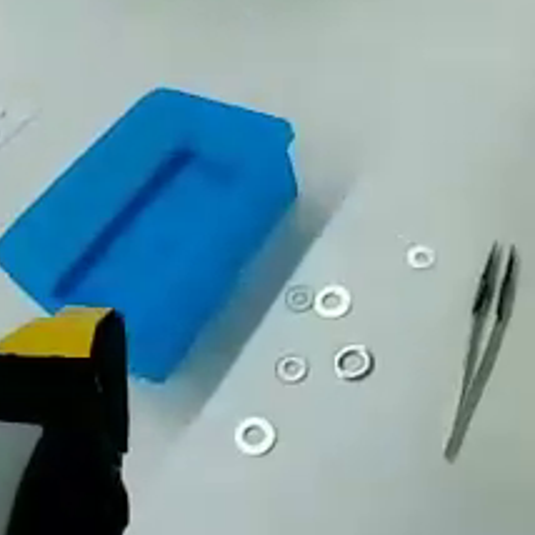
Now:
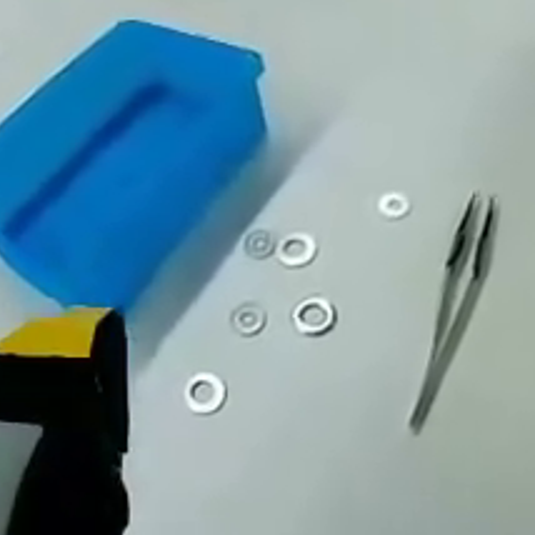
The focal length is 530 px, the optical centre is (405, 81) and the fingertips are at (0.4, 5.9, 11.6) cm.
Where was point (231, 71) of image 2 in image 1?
[262, 138]
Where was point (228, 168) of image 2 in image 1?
[264, 230]
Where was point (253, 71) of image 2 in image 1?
[284, 138]
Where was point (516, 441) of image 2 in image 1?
out of view
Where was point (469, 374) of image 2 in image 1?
[496, 407]
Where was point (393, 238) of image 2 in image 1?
[422, 287]
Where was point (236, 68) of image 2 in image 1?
[267, 135]
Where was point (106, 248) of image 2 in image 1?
[152, 306]
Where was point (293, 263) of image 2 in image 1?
[331, 315]
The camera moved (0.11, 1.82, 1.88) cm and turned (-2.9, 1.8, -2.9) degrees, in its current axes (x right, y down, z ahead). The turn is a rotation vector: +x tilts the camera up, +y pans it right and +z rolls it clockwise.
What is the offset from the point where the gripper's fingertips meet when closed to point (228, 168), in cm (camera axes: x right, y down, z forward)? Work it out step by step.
Match in image 1: (264, 230)
Lens distortion: too large to triangulate
Depth ≈ 27.2 cm
Right of the camera ≈ -9.5 cm
Down from the camera ≈ 4.7 cm
From the fingertips = (right, down, depth) - fingertips = (-9.5, 4.7, 27.2) - (0.4, 5.9, 11.6) = (-9.9, -1.2, 15.6) cm
Is that point where the fingertips would close? no
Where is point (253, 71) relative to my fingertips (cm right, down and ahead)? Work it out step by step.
Match in image 1: (284, 138)
Lens distortion: small
With the camera's turn undone = (284, 138) rotated by (2.9, -1.8, 2.9) degrees = (265, 105)
Disparity in y = 105 - 71 = 34 px
Pixels from centre = 105 - 81 = 24 px
Depth = (focal length · move down - pixels from centre · move ahead) / disparity = (530 · 1.82 - 24 · 1.88) / 34 = (964.6 - 45.12) / 34 = 919.48 / 34 = 27.0 cm
Right of the camera ≈ -8.0 cm
Down from the camera ≈ -0.6 cm
From the fingertips = (right, down, depth) - fingertips = (-8.0, -0.6, 27.0) - (0.4, 5.9, 11.6) = (-8.4, -6.5, 15.4) cm
Is that point where the fingertips would close? no
